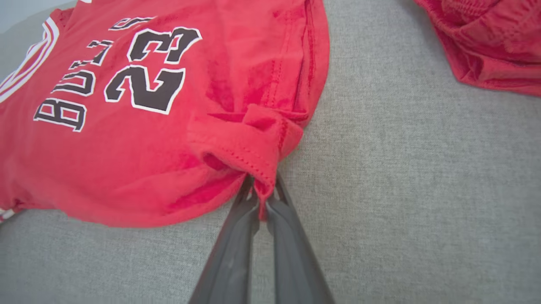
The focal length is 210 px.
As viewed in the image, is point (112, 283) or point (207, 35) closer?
point (112, 283)

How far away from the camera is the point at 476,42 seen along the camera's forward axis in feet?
0.364

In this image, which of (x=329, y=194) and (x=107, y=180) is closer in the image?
(x=329, y=194)

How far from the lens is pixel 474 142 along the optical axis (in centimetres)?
11.5

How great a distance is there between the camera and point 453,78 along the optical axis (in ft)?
0.426

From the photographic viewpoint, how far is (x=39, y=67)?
0.736ft

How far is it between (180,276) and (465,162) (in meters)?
0.179

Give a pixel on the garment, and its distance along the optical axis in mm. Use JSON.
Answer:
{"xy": [126, 147], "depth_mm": 152}

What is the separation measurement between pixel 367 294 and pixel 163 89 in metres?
0.191

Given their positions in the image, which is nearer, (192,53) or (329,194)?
(329,194)

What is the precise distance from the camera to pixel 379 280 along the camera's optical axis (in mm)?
105

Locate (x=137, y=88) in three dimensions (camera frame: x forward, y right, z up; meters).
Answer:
(0.170, -0.108, 0.052)

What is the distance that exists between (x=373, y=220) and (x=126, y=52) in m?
0.246

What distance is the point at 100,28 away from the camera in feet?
0.767

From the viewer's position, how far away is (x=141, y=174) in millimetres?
143

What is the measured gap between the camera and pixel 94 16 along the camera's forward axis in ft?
0.833

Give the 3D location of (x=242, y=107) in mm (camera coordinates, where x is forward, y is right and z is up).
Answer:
(134, -17, 28)

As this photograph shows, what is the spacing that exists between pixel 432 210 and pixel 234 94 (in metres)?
0.134
